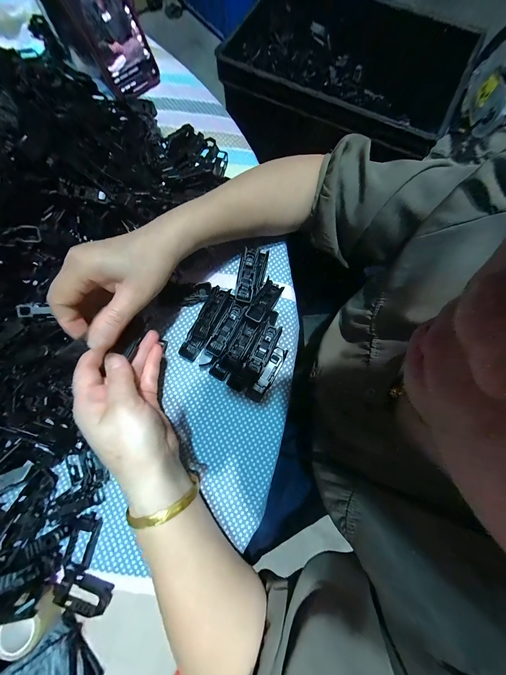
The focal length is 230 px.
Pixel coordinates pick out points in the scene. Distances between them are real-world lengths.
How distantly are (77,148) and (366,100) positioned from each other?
1.069 meters

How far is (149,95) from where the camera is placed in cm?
34.6

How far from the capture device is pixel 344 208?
24.2 cm

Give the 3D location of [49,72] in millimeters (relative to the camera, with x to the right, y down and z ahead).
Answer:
(-268, -347, 307)

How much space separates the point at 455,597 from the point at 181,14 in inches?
118.78

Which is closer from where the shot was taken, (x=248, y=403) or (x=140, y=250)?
(x=140, y=250)

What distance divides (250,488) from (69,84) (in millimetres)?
546

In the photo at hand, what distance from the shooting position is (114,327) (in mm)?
180

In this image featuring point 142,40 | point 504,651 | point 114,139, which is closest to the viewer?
point 504,651

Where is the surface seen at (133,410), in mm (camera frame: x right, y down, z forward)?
(-87, 53, 170)

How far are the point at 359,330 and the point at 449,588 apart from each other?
0.214 metres

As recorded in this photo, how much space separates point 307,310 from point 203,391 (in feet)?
1.000

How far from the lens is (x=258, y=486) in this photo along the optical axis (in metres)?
0.246

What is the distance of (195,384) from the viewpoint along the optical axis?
0.263m

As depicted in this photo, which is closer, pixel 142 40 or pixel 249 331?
pixel 249 331

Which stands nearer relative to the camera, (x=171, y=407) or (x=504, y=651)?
(x=504, y=651)

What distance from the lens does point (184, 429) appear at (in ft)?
0.834

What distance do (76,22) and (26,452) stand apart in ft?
1.624

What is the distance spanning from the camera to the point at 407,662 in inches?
5.01

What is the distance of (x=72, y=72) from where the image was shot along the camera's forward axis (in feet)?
1.046

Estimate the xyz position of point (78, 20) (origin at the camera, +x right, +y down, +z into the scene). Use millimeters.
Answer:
(-208, -379, 279)

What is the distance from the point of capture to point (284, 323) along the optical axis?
0.282 m

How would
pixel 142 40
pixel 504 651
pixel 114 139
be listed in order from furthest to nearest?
pixel 142 40 → pixel 114 139 → pixel 504 651
